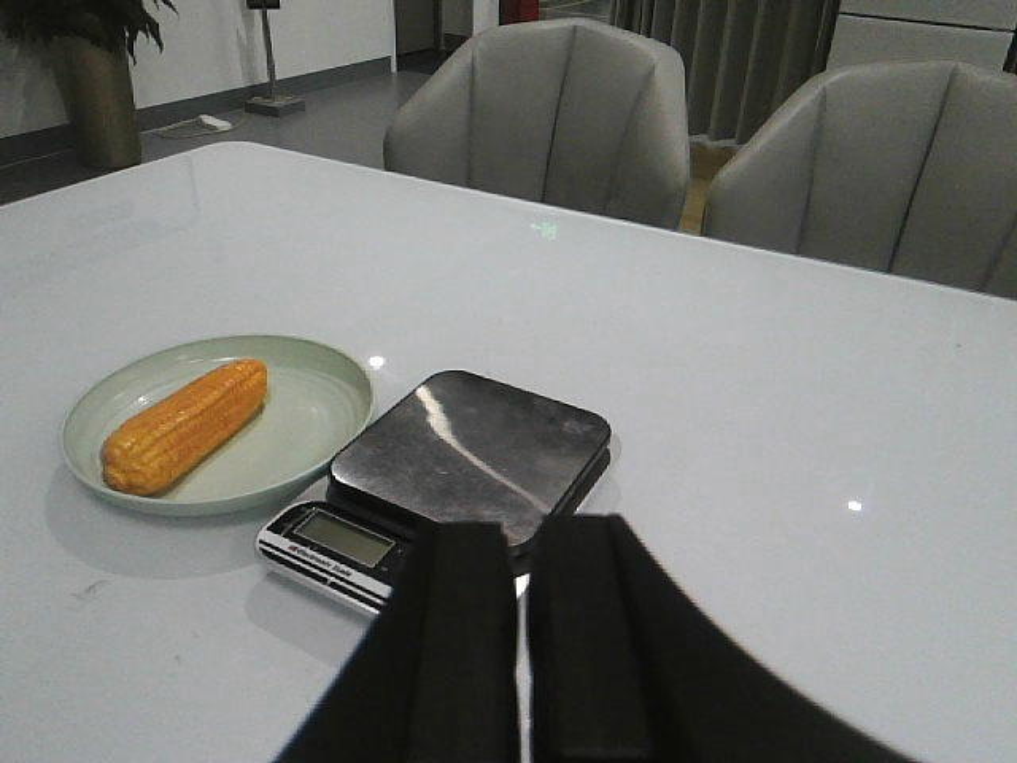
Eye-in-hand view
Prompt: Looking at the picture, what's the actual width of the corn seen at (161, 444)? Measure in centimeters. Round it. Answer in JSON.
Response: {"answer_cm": 4}

